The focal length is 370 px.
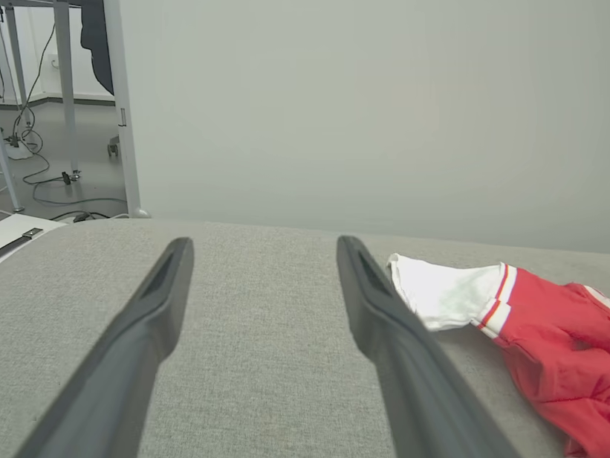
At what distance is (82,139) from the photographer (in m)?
1.927

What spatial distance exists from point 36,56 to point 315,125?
8.851 ft

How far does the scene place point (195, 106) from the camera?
0.633 metres

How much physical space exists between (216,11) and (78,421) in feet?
2.121

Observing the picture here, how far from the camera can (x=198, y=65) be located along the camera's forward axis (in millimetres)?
600

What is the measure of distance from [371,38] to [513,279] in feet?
1.354

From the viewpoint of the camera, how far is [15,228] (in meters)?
0.743

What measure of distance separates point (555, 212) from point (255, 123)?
0.574 m

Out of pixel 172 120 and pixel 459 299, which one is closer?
pixel 459 299

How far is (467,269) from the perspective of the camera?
1.404 ft

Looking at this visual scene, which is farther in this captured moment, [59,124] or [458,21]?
[59,124]

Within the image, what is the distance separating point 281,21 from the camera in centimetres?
57.2

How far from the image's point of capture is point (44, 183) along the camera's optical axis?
1.356 m

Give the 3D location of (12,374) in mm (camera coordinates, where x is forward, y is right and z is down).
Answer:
(236, -216, 109)

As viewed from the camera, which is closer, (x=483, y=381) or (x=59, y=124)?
(x=483, y=381)

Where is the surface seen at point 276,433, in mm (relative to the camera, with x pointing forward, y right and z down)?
(231, -18, 131)

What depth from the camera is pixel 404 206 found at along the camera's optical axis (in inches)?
28.47
